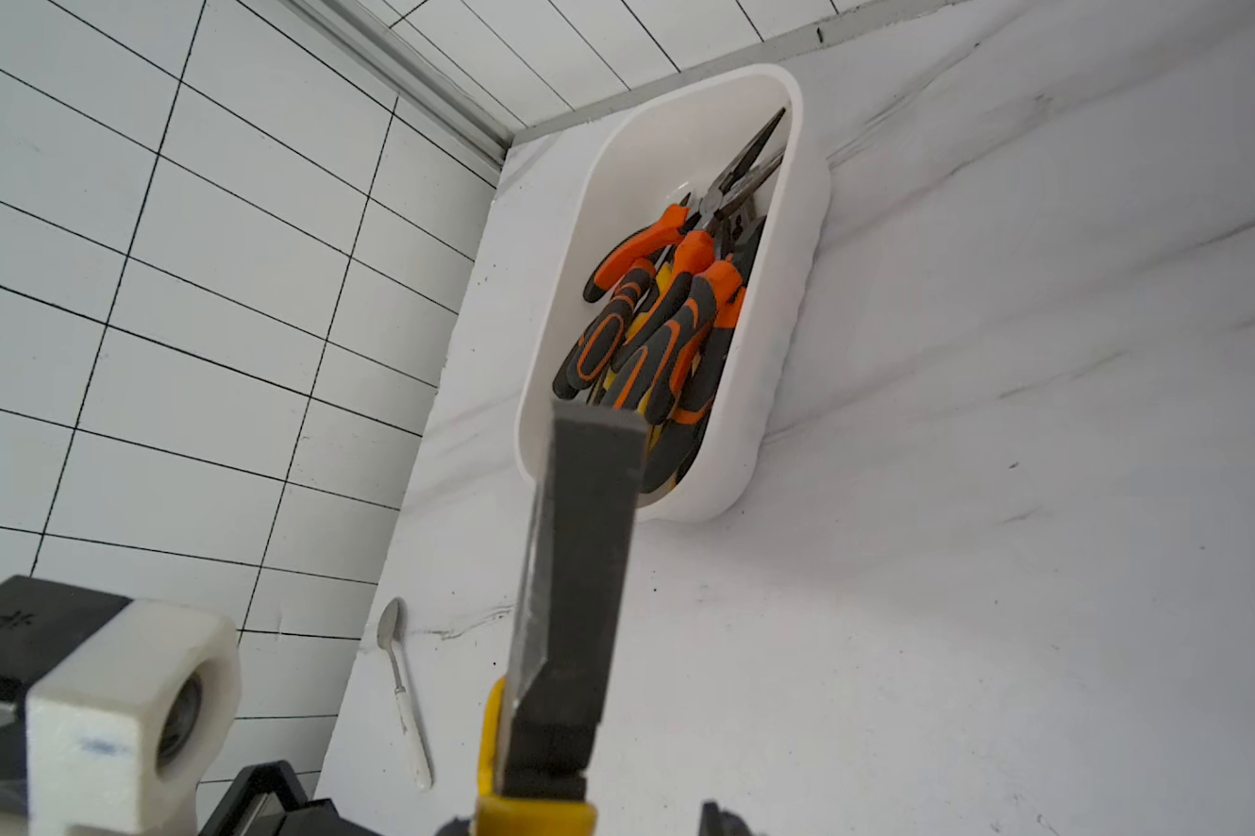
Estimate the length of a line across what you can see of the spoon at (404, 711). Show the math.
Actual span ≈ 15.7 cm
Edges: (387, 602), (416, 781)
Span in pixels = sqrt((416 - 387)^2 + (781 - 602)^2) = 181 px
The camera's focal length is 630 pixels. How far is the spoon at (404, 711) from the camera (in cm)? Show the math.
Depth = focal length * actual span / span in pixels = 630 * 15.7 / 181 = 54.6 cm
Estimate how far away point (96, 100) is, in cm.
49.3
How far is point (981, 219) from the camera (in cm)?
31.0
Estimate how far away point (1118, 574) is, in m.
0.24
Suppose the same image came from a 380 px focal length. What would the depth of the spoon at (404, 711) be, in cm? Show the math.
Depth = focal length * actual span / span in pixels = 380 * 15.7 / 181 = 33.0 cm
